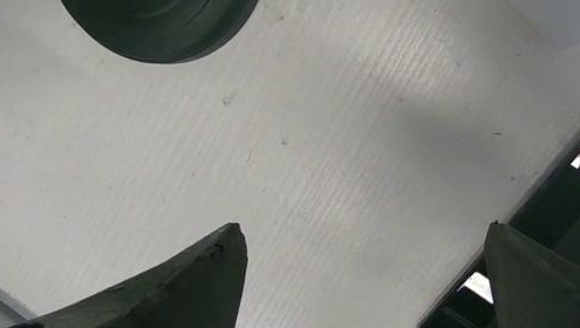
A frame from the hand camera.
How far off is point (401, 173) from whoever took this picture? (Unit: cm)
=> 24 centimetres or so.
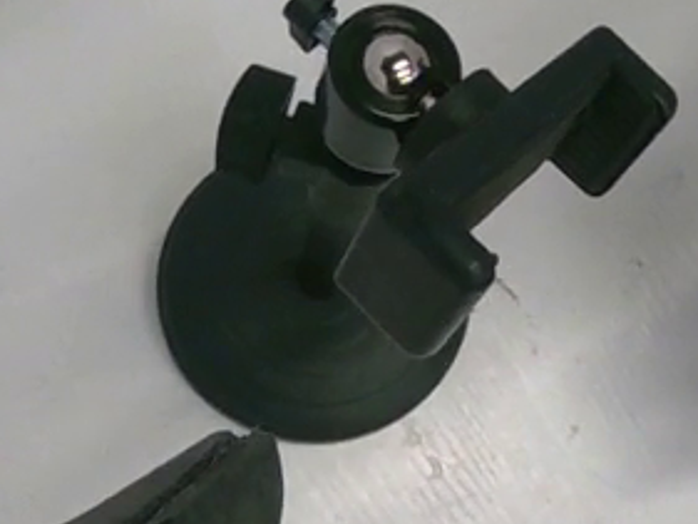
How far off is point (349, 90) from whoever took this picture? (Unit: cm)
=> 22 centimetres or so.
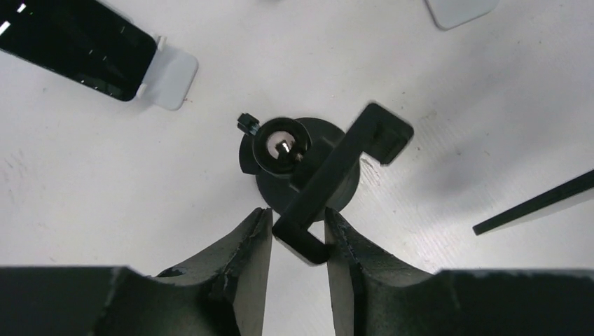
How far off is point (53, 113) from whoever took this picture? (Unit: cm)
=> 36 centimetres or so.
